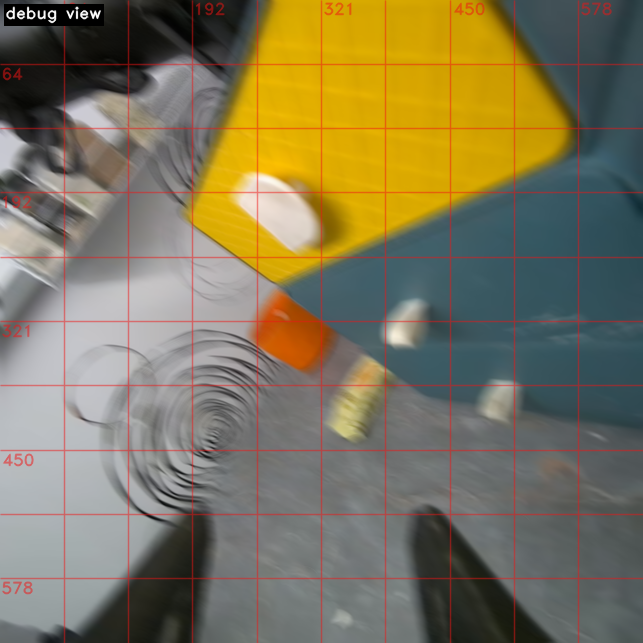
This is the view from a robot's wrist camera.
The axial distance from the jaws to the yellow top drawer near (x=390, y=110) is 3.9 centimetres.
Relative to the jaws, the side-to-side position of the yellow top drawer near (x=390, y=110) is 1.9 centimetres right.
